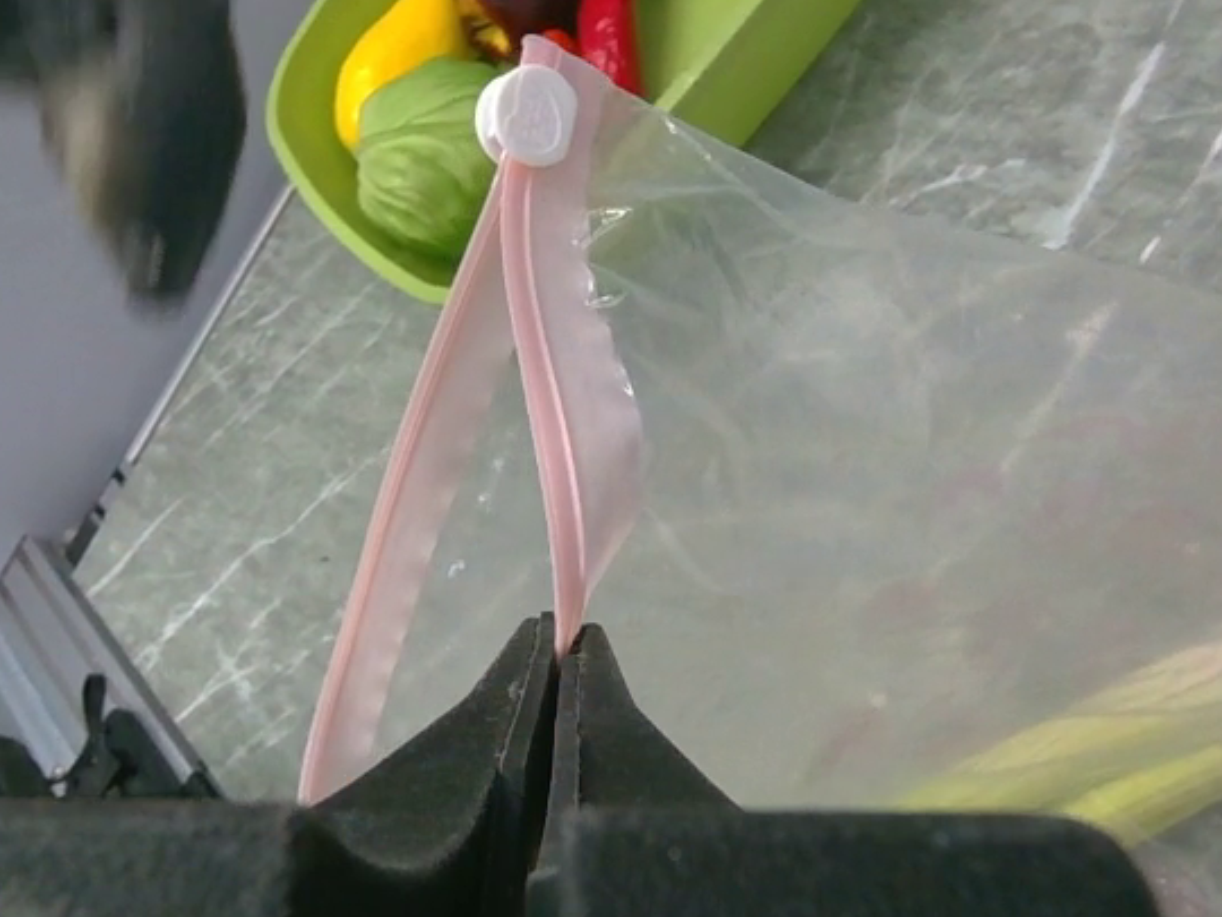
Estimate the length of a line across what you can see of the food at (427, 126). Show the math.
Actual size ≈ 9.6 cm
Opposite edges: (422, 251), (431, 58)
Apparent size = √((431 - 422)² + (251 - 58)²) = 193 px
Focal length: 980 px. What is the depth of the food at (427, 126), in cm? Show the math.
Depth = focal length × actual size / apparent size = 980 × 9.6 / 193 = 48.7 cm
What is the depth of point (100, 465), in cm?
73.4
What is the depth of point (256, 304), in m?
0.658
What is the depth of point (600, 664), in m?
0.124
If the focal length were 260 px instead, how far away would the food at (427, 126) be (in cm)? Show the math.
Depth = focal length × actual size / apparent size = 260 × 9.6 / 193 = 12.9 cm
